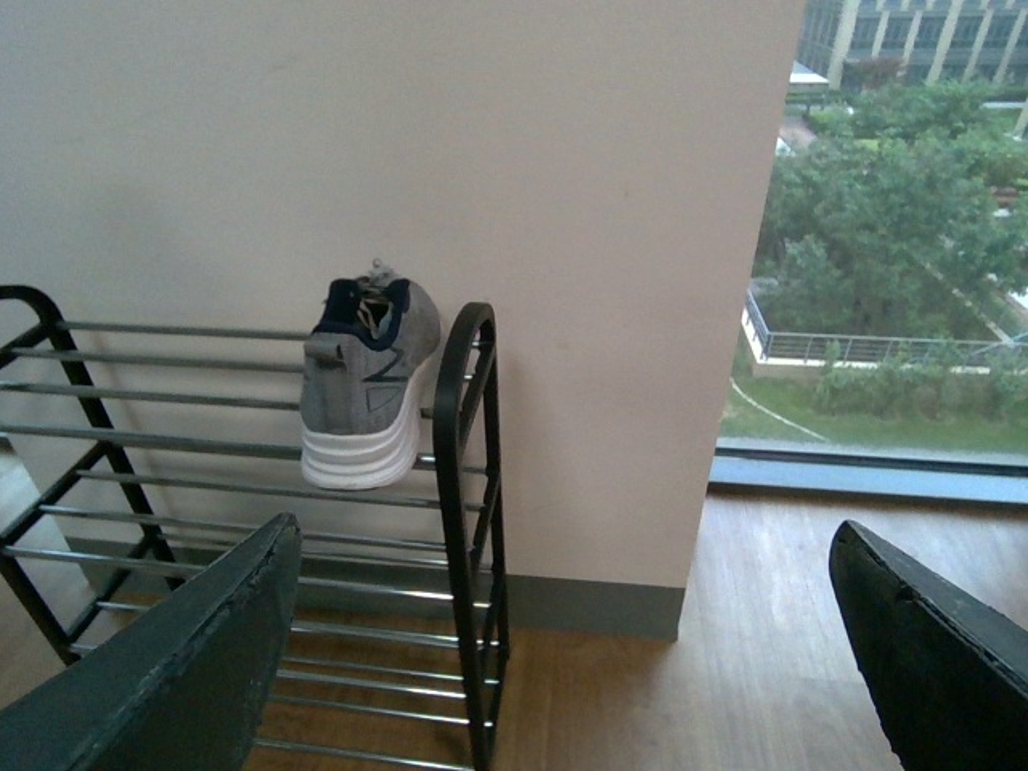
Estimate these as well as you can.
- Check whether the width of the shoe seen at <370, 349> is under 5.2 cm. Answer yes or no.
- No
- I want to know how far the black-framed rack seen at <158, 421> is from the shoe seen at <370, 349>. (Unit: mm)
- roughly 414 mm
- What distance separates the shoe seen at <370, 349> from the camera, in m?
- It's 0.469 m away.
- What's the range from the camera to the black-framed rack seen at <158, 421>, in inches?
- I'd estimate 29.0 in.
